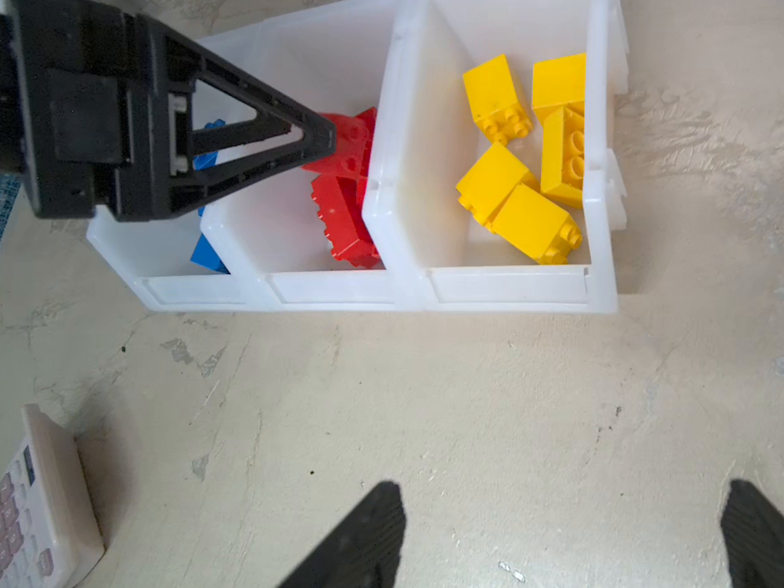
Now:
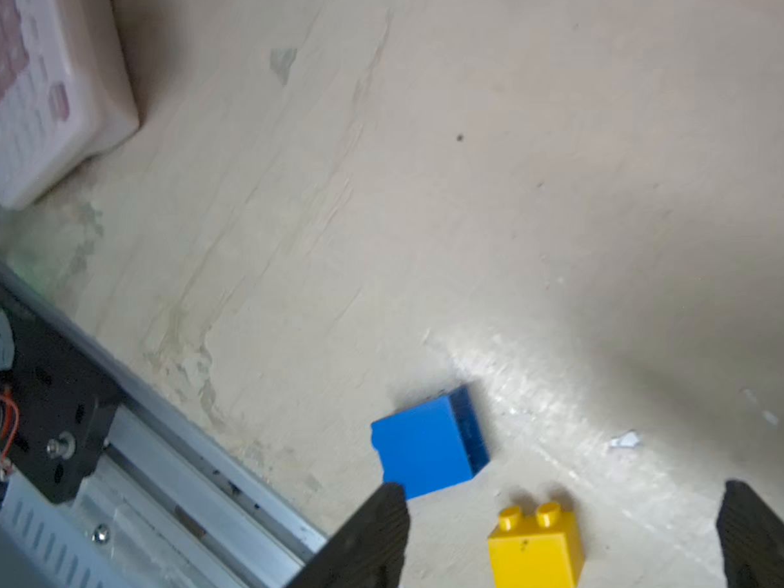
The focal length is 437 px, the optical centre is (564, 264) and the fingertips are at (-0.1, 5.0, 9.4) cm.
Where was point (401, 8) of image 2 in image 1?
[266, 406]
